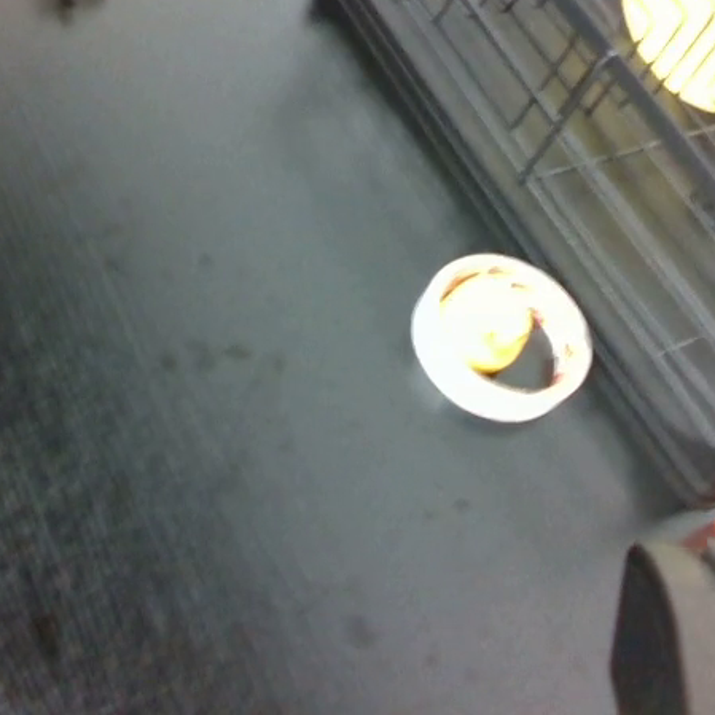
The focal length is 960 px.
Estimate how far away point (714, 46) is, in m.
0.630
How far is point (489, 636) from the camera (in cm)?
43.8
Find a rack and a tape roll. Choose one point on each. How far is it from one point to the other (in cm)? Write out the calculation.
Rack: at (674, 214), depth ≈ 60.4 cm
Tape roll: at (480, 395), depth ≈ 48.8 cm
Offset in the image plane ≈ 17.7 cm
Depth offset = 60.4 - 48.8 = 11.6 cm
Distance = sqrt(offset in the image plane^2 + depth offset^2) = sqrt(17.7^2 + 11.6^2) = 21.2 cm
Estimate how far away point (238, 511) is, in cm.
43.2
